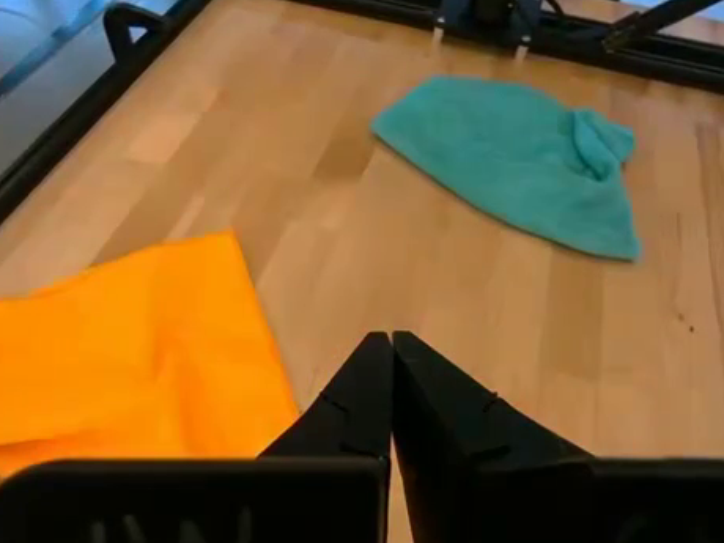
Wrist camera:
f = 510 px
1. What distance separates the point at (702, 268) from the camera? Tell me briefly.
18.9 in.
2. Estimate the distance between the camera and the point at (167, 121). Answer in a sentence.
It's roughly 20.9 in from the lens.
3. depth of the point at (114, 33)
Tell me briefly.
23.2 in or so.
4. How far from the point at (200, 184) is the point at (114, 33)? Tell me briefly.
Straight line: 10.5 in.
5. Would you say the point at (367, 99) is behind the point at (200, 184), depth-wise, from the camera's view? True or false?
True.
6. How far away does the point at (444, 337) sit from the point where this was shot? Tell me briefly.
Estimated at 16.3 in.
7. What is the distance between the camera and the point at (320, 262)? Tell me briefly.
Roughly 17.5 in.
